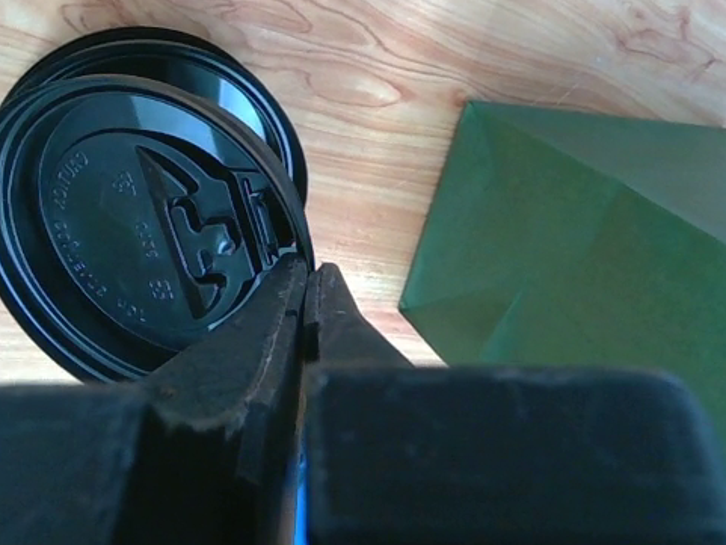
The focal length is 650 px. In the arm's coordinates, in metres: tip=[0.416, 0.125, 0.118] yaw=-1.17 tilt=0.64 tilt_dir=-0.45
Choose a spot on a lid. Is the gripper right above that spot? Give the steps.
Lid: at (138, 207)
Where the gripper would land: (183, 131)
Offset right in the picture ≈ -0.029 m
Offset up in the picture ≈ 0.007 m, ignoring height (the point only appears below the landing spot because of the viewpoint)
Picture right, in the arm's axes = (cos(yaw), sin(yaw)) = (cos(-1.17), sin(-1.17)) = (0.390, -0.921)
Picture up, in the arm's axes = (-sin(yaw), cos(yaw)) = (0.921, 0.390)
Move = offset right × picture right + offset up × picture up = -0.029 × (0.390, -0.921) + 0.007 × (0.921, 0.390) = (-0.005, 0.029) m
Goal = tip + move = (0.416, 0.125) + (-0.005, 0.029) = (0.411, 0.154) m
Distance to move = √((-0.005)² + 0.029²) = 0.029 m
Lined up (within 0.02 m)? 0.029 ≥ 0.02, so no
